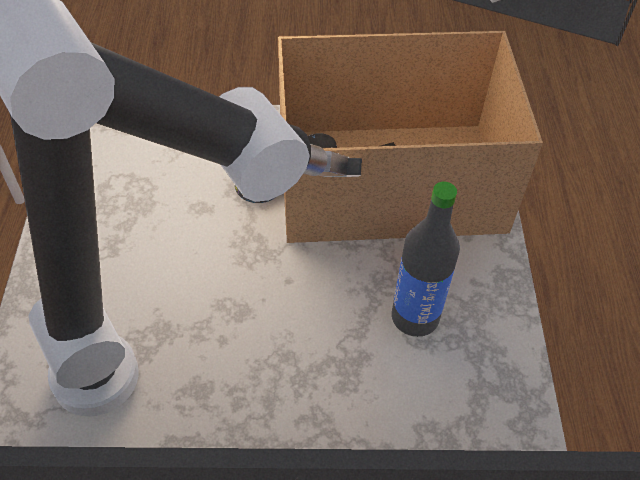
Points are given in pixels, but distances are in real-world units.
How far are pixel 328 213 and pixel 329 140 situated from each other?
0.568 feet

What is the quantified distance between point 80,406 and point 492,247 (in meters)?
0.695

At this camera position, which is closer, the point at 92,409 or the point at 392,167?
the point at 92,409

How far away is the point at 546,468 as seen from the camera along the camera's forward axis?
752mm

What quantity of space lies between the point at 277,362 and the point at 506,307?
1.226 ft

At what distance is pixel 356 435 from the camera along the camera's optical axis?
42.21 inches

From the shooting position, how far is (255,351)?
1149 mm

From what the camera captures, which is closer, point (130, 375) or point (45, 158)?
point (45, 158)

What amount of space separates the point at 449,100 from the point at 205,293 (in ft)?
1.861

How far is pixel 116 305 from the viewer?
3.910ft

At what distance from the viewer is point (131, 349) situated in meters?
1.110

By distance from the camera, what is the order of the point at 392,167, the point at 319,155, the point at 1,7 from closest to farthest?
the point at 1,7
the point at 319,155
the point at 392,167

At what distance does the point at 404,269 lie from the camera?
1065 mm

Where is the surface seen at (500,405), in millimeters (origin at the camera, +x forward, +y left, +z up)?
(1105, -262, -240)

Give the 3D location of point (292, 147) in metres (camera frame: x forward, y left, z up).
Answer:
(0.873, 0.032, 0.106)

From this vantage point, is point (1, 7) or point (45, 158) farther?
point (45, 158)

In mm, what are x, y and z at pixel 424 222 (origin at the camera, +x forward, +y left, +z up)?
(1006, -138, 23)

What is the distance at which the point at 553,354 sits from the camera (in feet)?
6.459

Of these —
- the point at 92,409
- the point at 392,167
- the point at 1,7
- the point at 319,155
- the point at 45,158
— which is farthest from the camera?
the point at 392,167

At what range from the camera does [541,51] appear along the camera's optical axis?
2698 millimetres

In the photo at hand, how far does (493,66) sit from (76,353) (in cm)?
84.2

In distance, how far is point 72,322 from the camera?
3.070 ft

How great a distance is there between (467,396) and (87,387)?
1.782ft
